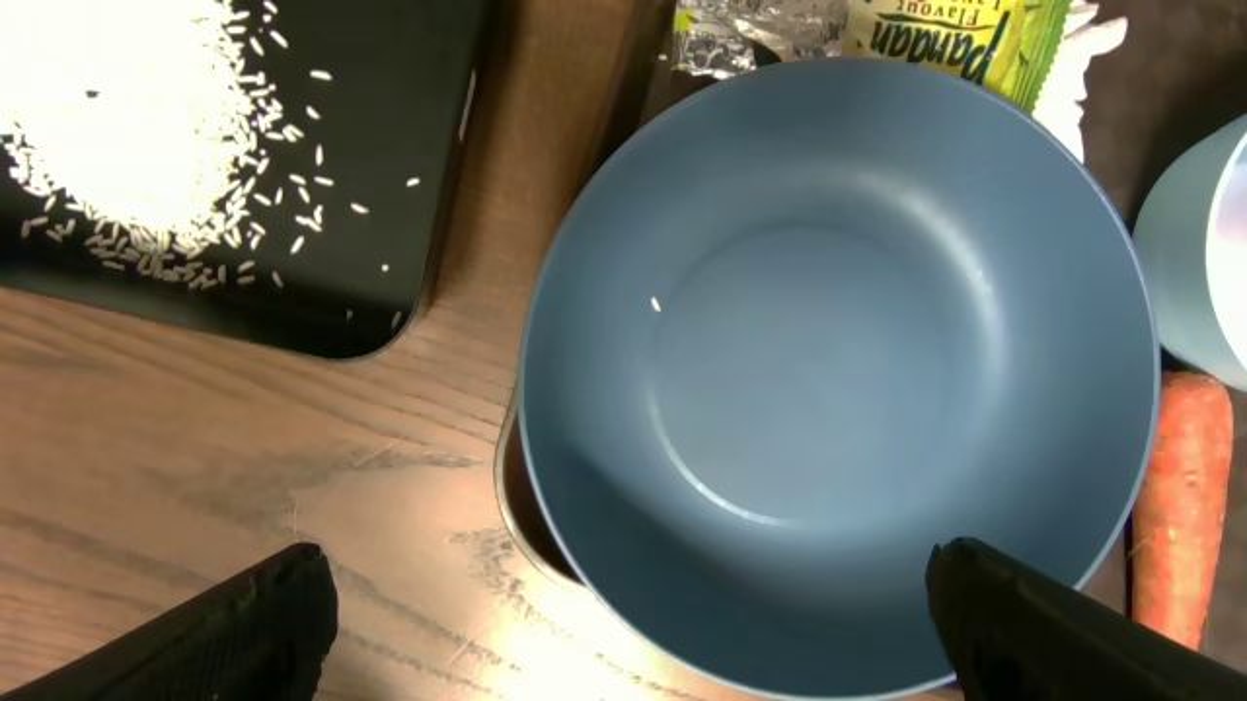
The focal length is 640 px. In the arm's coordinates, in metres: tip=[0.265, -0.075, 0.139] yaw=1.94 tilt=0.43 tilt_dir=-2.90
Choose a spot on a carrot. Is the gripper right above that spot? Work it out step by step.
Carrot: pixel (1179, 509)
Going straight down, the gripper lands at: (603, 433)
Offset right in the picture ≈ 0.209 m
Offset up in the picture ≈ -0.025 m
Picture right, in the arm's axes = (cos(yaw), sin(yaw)) = (cos(1.94), sin(1.94)) = (-0.361, 0.933)
Picture up, in the arm's axes = (-sin(yaw), cos(yaw)) = (-0.933, -0.361)
Move = offset right × picture right + offset up × picture up = 0.209 × (-0.361, 0.933) + (-0.025) × (-0.933, -0.361) = (-0.052, 0.204) m
New position = tip + move = (0.265, -0.075) + (-0.052, 0.204) = (0.213, 0.129) m
Length of the move = √((-0.052)² + 0.204²) = 0.211 m
Lined up (within 0.02 m)? 0.211 ≥ 0.02, so no
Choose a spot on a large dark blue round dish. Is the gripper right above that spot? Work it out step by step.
Large dark blue round dish: pixel (842, 363)
Going straight down, the gripper lands at: (603, 433)
Offset right in the picture ≈ 0.091 m
Offset up in the picture ≈ 0.026 m
Picture right, in the arm's axes = (cos(yaw), sin(yaw)) = (cos(1.94), sin(1.94)) = (-0.361, 0.933)
Picture up, in the arm's axes = (-sin(yaw), cos(yaw)) = (-0.933, -0.361)
Move = offset right × picture right + offset up × picture up = 0.091 × (-0.361, 0.933) + 0.026 × (-0.933, -0.361) = (-0.057, 0.076) m
New position = tip + move = (0.265, -0.075) + (-0.057, 0.076) = (0.208, 0.001) m
Length of the move = √((-0.057)² + 0.076²) = 0.095 m
Lined up (within 0.02 m)? 0.095 ≥ 0.02, so no
